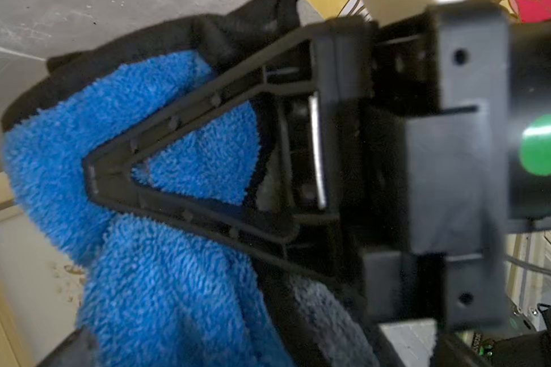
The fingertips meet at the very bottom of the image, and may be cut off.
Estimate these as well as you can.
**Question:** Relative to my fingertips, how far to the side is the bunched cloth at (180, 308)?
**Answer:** Best guess: 20 mm to the left.

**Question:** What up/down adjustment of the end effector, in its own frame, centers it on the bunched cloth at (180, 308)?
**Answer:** Looks like 4 mm up.

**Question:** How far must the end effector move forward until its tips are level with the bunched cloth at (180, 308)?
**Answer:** 9 mm or so.

